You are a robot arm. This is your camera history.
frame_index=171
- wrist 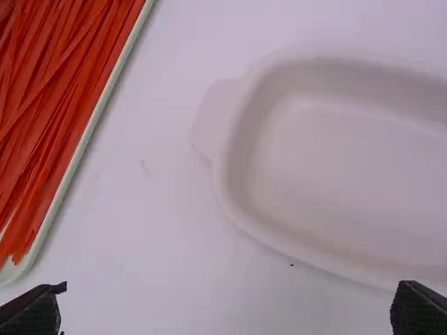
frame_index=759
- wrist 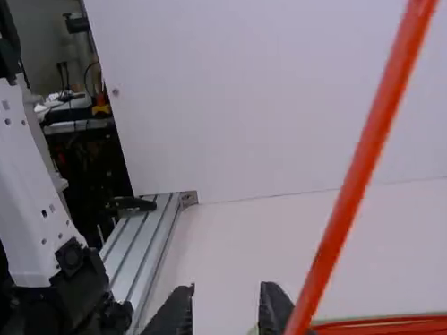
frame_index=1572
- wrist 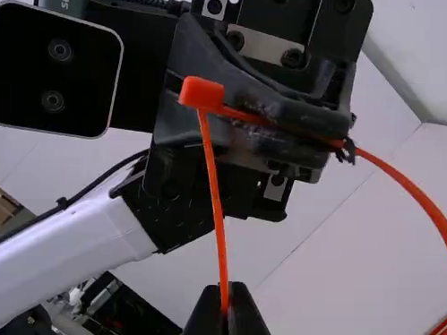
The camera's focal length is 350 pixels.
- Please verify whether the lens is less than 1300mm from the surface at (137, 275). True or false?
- True
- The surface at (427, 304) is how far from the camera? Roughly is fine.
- 495mm
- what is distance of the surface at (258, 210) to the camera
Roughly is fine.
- 158mm
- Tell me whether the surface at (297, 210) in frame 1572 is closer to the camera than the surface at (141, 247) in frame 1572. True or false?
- False
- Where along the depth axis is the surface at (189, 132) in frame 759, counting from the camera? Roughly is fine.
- 808mm
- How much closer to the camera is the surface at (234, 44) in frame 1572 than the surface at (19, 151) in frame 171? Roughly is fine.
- 185mm
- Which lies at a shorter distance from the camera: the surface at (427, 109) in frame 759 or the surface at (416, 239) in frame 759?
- The surface at (416, 239) in frame 759
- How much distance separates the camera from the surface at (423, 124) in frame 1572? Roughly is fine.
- 822mm
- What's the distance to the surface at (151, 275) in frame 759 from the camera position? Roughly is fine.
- 600mm
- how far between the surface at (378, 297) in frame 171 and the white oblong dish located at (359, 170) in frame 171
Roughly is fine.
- 89mm
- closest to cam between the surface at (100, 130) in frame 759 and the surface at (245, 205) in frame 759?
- The surface at (245, 205) in frame 759
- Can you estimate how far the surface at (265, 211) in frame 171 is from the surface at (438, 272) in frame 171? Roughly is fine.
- 118mm
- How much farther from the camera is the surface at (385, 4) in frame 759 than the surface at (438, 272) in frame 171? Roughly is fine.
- 473mm
